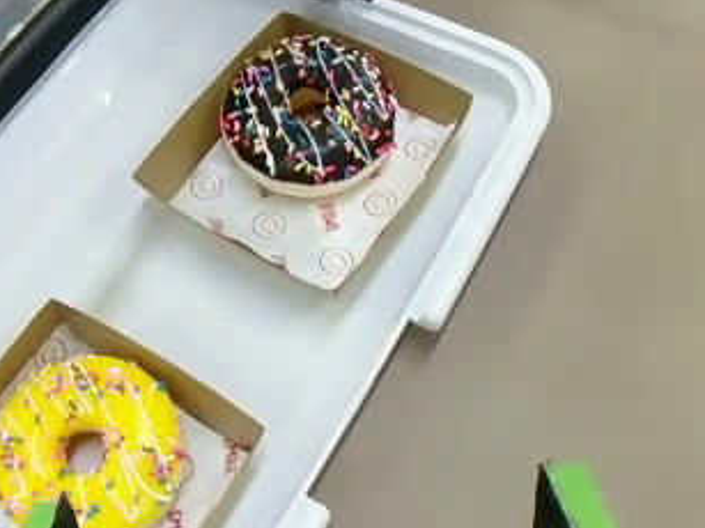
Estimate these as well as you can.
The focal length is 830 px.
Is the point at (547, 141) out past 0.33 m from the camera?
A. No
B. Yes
B. Yes
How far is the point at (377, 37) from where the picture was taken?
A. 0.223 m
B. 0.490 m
B. 0.490 m
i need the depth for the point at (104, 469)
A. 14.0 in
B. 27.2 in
A. 14.0 in
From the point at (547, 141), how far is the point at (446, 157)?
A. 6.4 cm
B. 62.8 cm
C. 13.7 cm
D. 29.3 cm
A. 6.4 cm
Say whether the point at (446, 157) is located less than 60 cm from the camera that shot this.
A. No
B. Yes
B. Yes
